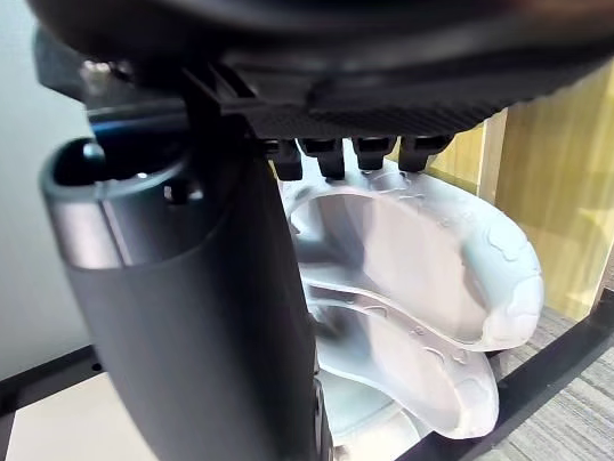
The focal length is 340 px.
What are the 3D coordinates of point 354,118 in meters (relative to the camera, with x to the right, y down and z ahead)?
(0.009, -0.020, 0.061)

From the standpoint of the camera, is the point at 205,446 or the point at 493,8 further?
the point at 205,446

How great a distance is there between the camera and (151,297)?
0.178 ft

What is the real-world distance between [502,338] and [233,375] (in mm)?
104

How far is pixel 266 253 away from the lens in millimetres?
65

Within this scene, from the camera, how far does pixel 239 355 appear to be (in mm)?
61

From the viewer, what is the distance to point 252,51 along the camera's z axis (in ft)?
0.16

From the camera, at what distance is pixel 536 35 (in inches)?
1.58

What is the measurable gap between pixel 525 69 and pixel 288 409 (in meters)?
0.07

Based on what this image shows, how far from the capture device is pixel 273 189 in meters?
0.07

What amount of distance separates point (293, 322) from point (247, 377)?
0.050 feet

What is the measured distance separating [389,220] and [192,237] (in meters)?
0.09

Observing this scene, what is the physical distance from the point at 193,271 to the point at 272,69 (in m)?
0.03

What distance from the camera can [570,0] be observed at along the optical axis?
0.122 feet

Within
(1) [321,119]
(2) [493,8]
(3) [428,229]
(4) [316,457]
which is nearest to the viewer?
(2) [493,8]

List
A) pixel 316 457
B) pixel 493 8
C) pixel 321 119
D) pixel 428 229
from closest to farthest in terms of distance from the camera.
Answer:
pixel 493 8, pixel 321 119, pixel 316 457, pixel 428 229

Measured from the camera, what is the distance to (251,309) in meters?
0.06

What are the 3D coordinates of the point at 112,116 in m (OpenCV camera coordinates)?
(-0.028, -0.017, 0.052)

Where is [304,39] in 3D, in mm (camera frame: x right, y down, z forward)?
(0, -26, 47)

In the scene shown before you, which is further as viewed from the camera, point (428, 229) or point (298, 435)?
point (428, 229)

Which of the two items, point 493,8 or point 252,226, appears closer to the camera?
point 493,8

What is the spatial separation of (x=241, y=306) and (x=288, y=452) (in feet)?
0.13

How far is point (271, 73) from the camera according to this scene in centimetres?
5.1
